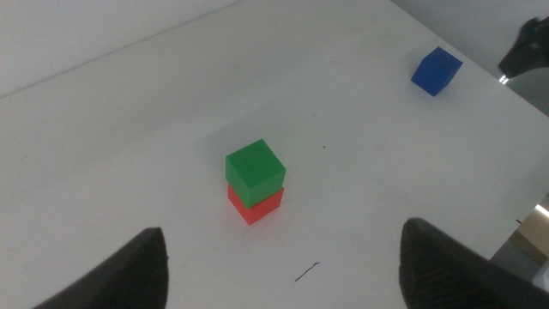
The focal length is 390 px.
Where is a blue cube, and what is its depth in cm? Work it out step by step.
Pixel: (439, 67)
Edge pixels: (421, 61), (449, 80)
Span in pixels = √((449 - 421)² + (80 - 61)²) = 34 px
True span ≈ 5.6 cm
Depth = focal length × true span / span in pixels = 390 × 5.6 / 34 = 64.2 cm
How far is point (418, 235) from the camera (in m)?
0.106
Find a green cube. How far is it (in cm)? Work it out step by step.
Pixel: (254, 167)
Edge pixels: (241, 149), (269, 195)
Span in pixels = √((269 - 241)² + (195 - 149)²) = 54 px
True span ≈ 6.6 cm
Depth = focal length × true span / span in pixels = 390 × 6.6 / 54 = 47.7 cm
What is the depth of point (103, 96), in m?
0.616
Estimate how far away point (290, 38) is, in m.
0.756
